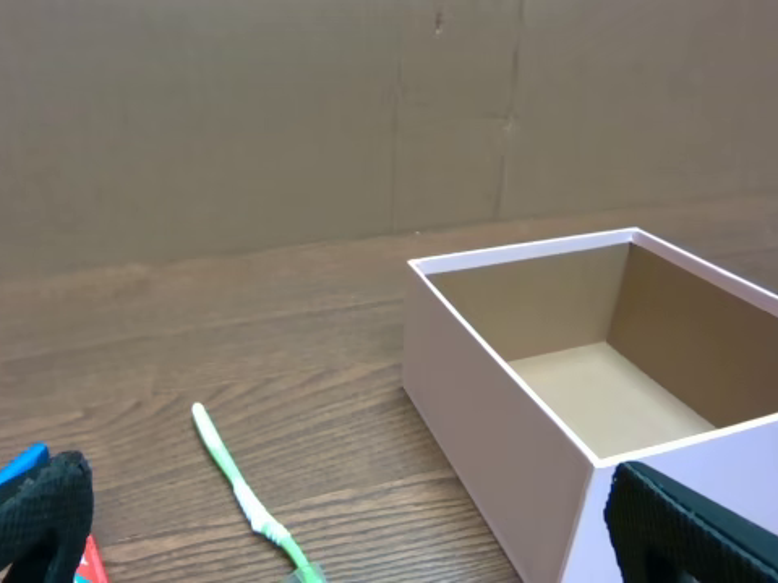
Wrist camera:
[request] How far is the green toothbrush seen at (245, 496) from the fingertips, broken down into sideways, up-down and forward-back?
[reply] Left 6.0 centimetres / down 15.9 centimetres / forward 14.3 centimetres
